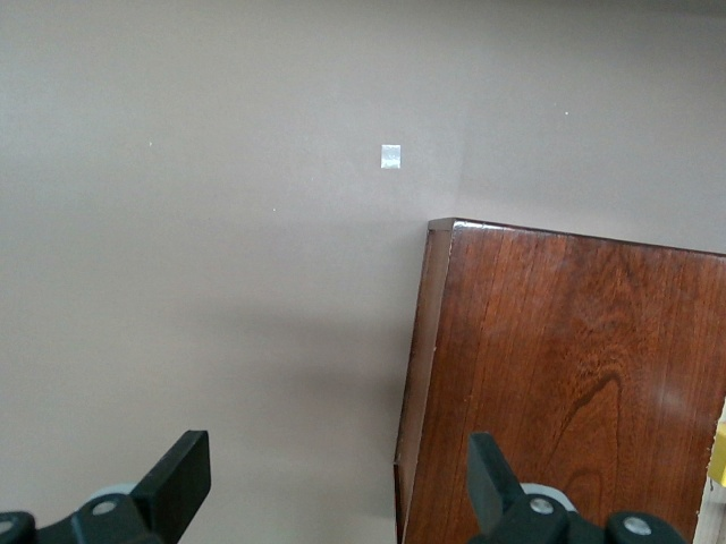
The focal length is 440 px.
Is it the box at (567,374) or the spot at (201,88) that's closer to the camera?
the box at (567,374)
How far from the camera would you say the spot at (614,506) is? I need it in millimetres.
Approximately 388 millimetres.
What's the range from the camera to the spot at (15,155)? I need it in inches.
I'd say 22.6 inches.
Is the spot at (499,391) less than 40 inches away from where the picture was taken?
yep
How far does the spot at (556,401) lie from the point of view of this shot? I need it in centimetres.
Somewhere near 37.8 centimetres.
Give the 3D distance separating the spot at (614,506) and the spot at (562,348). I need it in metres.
Around 0.153 metres, point to point.
